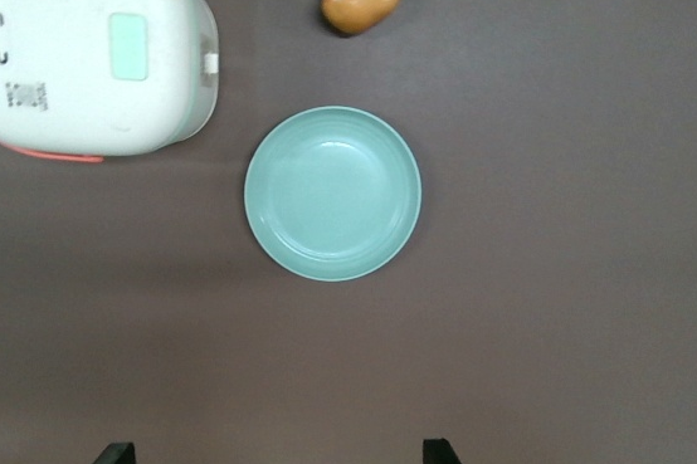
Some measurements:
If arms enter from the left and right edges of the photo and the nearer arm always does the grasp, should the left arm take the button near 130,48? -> Yes.
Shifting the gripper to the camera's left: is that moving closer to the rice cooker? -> Yes.
